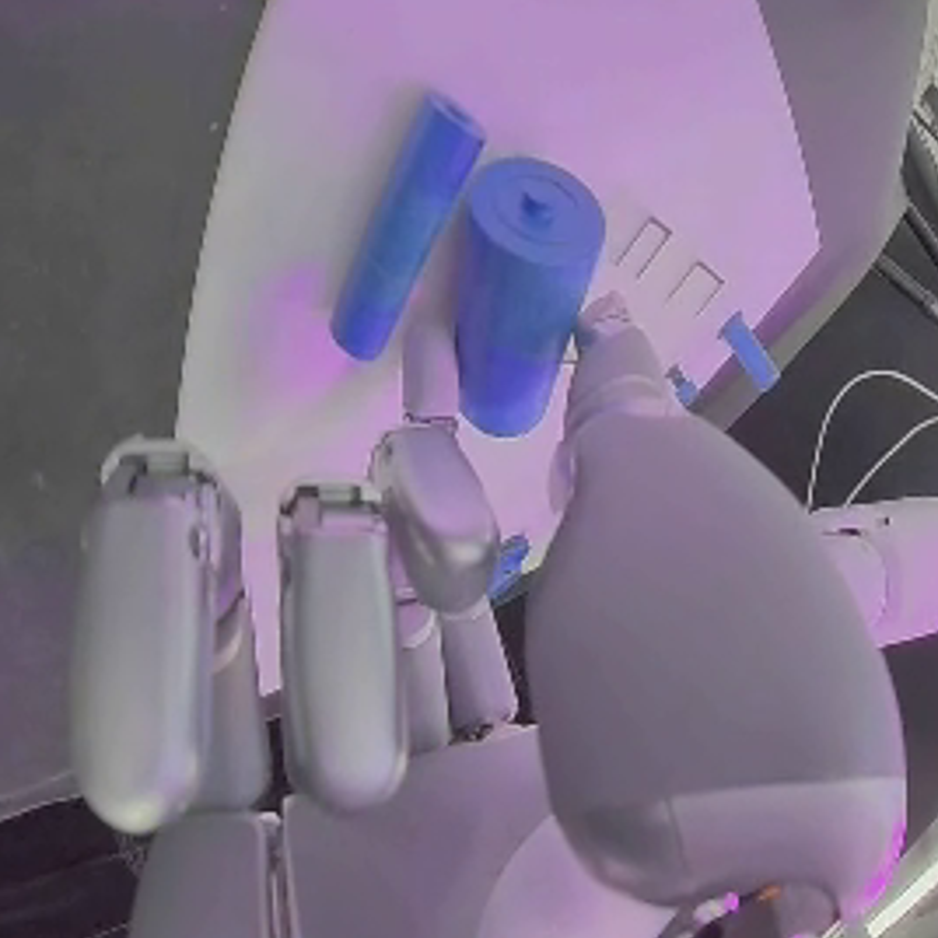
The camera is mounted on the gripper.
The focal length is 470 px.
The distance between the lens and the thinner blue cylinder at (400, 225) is 9 cm.
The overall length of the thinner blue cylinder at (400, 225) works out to 5 cm.
